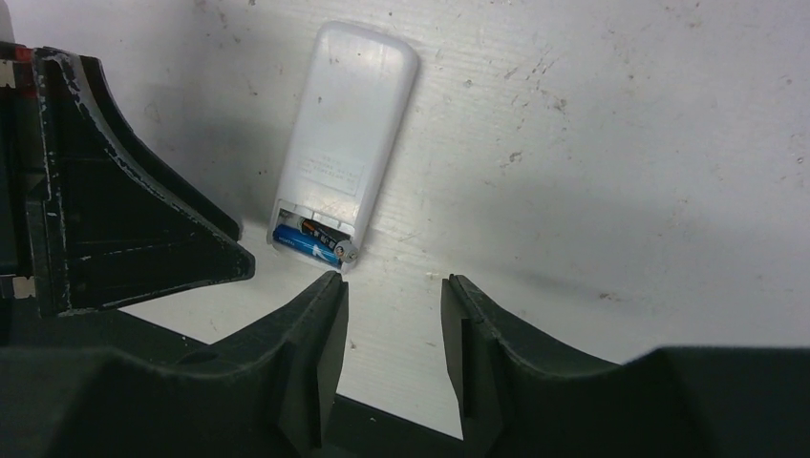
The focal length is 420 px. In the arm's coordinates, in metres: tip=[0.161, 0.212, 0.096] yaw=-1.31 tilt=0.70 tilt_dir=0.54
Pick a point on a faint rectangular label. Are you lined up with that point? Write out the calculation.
Faint rectangular label: pixel (330, 171)
Going straight down, the gripper lands at: (432, 228)
Gap right in the picture: about -0.053 m
Gap up in the picture: about 0.033 m
Picture right, in the arm's axes = (cos(yaw), sin(yaw)) = (cos(-1.31), sin(-1.31)) = (0.258, -0.966)
Picture up, in the arm's axes = (-sin(yaw), cos(yaw)) = (0.966, 0.258)
Move = gap right * picture right + gap up * picture up = -0.053 * (0.258, -0.966) + 0.033 * (0.966, 0.258) = (0.018, 0.060) m
Target = tip + move = (0.161, 0.212) + (0.018, 0.060) = (0.179, 0.272) m
Distance to move = sqrt(0.018^2 + 0.060^2) = 0.063 m
Lined up (within 0.02 m)? 0.063 >= 0.02, so no
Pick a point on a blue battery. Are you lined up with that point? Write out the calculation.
Blue battery: pixel (287, 236)
Going straight down, the gripper lands at: (432, 228)
Gap right in the picture: about -0.082 m
Gap up in the picture: about -0.005 m
Picture right, in the arm's axes = (cos(yaw), sin(yaw)) = (cos(-1.31), sin(-1.31)) = (0.258, -0.966)
Picture up, in the arm's axes = (-sin(yaw), cos(yaw)) = (0.966, 0.258)
Move = gap right * picture right + gap up * picture up = -0.082 * (0.258, -0.966) + (-0.005) * (0.966, 0.258) = (-0.026, 0.078) m
Target = tip + move = (0.161, 0.212) + (-0.026, 0.078) = (0.135, 0.290) m
Distance to move = sqrt((-0.026)^2 + 0.078^2) = 0.082 m
Lined up (within 0.02 m)? 0.082 >= 0.02, so no
